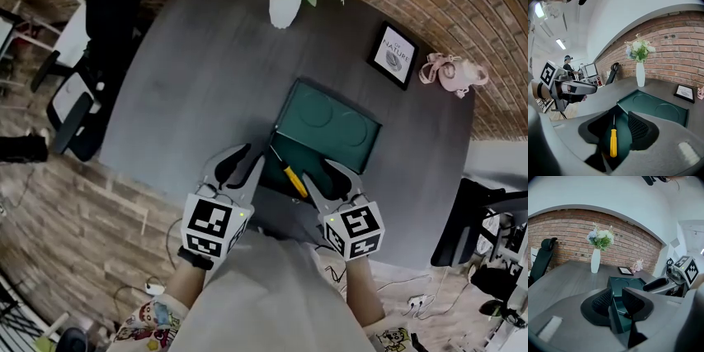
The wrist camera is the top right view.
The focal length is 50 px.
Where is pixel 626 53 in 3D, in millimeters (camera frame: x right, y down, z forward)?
(81, -263, 346)

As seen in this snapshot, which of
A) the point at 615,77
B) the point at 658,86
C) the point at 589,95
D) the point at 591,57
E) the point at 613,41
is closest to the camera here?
the point at 658,86

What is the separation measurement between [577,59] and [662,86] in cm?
504.3

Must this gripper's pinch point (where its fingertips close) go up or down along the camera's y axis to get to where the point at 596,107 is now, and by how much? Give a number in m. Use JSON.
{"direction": "down", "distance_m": 0.081}

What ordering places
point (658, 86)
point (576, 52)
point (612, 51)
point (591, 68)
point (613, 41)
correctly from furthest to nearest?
point (576, 52)
point (591, 68)
point (612, 51)
point (613, 41)
point (658, 86)

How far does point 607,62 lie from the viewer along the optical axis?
1400 millimetres

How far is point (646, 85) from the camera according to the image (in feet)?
1.447

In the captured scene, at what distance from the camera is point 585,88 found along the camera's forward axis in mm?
141

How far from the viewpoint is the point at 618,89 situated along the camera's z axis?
0.495 m

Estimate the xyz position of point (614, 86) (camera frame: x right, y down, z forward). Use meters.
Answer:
(-0.018, -0.017, 0.585)

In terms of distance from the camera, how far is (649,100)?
0.603ft

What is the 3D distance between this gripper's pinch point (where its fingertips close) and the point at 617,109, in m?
0.135

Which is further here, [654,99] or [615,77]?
[615,77]

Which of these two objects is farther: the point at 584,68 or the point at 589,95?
the point at 584,68

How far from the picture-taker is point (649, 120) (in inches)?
2.43

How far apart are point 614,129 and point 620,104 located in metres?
0.099

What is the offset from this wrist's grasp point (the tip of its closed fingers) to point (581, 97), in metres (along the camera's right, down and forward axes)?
(-0.132, -0.012, 0.073)

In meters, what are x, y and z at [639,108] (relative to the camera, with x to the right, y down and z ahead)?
(0.083, 0.073, 0.165)

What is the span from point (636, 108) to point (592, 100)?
36.0cm

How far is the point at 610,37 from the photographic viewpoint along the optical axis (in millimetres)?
669

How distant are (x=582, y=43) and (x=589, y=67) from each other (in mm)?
2896

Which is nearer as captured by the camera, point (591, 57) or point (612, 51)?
point (612, 51)

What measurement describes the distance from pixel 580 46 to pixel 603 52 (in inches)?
140.68

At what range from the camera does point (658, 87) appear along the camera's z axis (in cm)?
35.6

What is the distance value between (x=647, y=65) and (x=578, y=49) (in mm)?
4915

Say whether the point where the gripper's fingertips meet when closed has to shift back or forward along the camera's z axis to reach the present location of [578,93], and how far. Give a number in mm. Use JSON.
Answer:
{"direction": "forward", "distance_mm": 25}

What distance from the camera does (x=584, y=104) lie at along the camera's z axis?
0.368m
